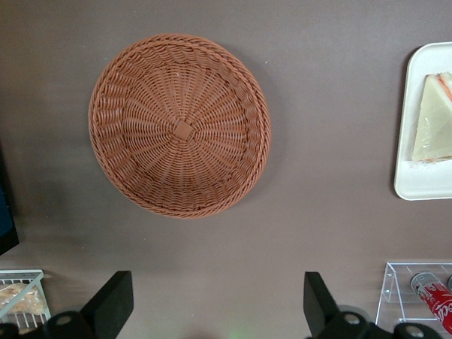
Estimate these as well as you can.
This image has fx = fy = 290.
Question: Quick one: depth of the white-bread wedge?
[A] 0.852 m
[B] 0.436 m
Answer: [B]

Question: How far are the gripper fingertips from the basket seen at 179,120?
[A] 0.109 m
[B] 0.204 m
[C] 0.380 m
[D] 0.709 m
Answer: [C]

Question: In the tool frame, what's the up-or-down component of the offset to the white-bread wedge from the tool axis?
[A] down 0.079 m
[B] up 0.079 m
Answer: [B]

Question: On which side, left or right, of the fingers is the white-bread wedge?
[A] right
[B] left
Answer: [A]

